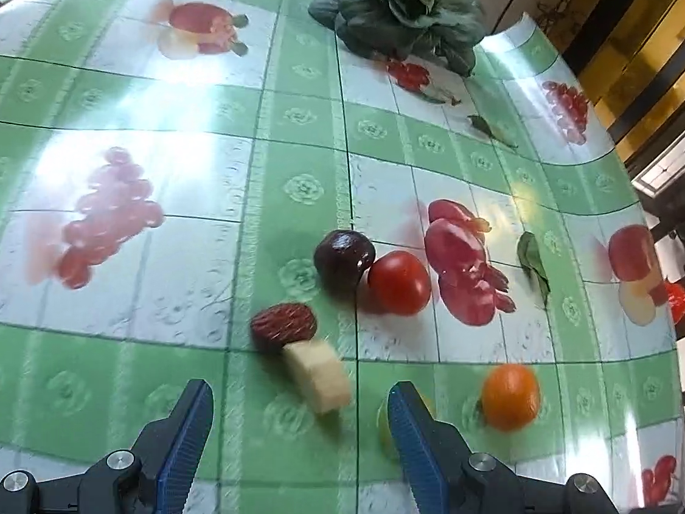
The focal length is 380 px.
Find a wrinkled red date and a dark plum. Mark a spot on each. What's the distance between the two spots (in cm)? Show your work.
Wrinkled red date: pixel (284, 325), depth ≈ 15.7 cm
Dark plum: pixel (345, 259), depth ≈ 17.4 cm
Difference in the image plane ≈ 4.0 cm
Depth difference = 17.4 - 15.7 = 1.7 cm
Distance = √(difference in the image plane² + depth difference²) = √(4.0² + 1.7²) = 4.3 cm
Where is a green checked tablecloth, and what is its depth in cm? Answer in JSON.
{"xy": [120, 365], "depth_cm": 15.2}
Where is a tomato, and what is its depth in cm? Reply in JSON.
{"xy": [399, 283], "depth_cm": 17.2}
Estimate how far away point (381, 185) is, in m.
0.226
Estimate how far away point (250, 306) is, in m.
0.176
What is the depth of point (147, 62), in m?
0.228
